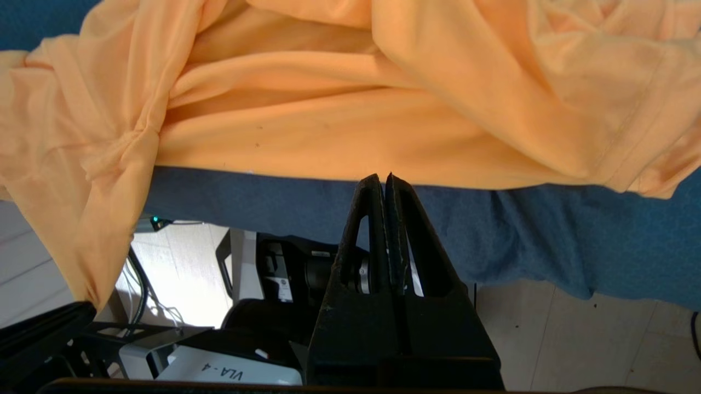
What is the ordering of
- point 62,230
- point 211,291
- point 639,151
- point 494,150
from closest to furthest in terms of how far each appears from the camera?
point 639,151, point 494,150, point 62,230, point 211,291

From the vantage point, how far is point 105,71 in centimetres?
24.2

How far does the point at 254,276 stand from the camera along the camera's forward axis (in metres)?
0.79

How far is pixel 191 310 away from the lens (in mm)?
1354

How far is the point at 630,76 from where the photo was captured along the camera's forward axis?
0.12 m

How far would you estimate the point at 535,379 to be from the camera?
95.7 centimetres

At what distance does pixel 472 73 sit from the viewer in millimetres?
151

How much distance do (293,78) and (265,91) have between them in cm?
2.7

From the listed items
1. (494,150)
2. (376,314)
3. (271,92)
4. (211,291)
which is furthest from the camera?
(211,291)

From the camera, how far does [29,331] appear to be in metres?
0.26

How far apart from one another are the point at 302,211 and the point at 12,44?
0.29 meters

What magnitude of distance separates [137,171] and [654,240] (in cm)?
33.7

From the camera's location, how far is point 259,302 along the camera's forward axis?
599 mm

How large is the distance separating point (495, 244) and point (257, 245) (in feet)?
1.97

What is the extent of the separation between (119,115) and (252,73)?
112 mm

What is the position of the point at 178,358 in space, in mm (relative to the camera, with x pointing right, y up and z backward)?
(-234, -215, -466)

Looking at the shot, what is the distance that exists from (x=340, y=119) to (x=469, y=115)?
80 mm

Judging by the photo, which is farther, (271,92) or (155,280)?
(155,280)

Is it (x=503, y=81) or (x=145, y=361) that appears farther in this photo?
(x=145, y=361)

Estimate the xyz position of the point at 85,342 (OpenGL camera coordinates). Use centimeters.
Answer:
(-41.9, -22.7, -54.0)

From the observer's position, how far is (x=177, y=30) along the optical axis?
217 mm

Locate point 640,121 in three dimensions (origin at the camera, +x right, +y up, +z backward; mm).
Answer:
(103, 27, -125)
